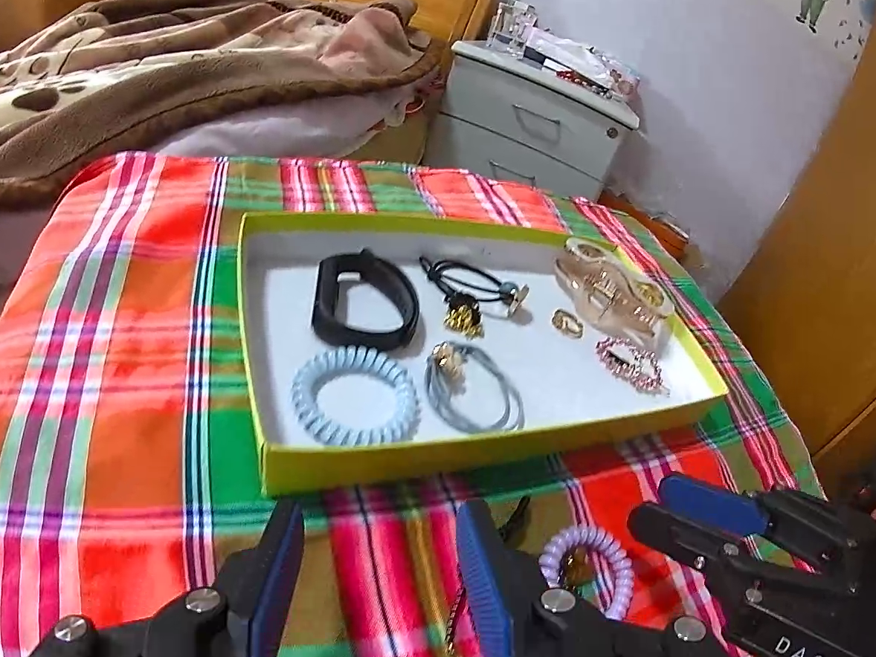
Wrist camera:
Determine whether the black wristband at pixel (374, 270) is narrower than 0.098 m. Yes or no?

Yes.

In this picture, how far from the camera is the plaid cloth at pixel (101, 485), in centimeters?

15.0 cm.

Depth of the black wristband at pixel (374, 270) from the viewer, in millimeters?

246 mm.

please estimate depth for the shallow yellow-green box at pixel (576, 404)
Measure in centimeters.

23.3 cm.

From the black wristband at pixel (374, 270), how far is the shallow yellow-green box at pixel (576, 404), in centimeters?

13.3 cm.

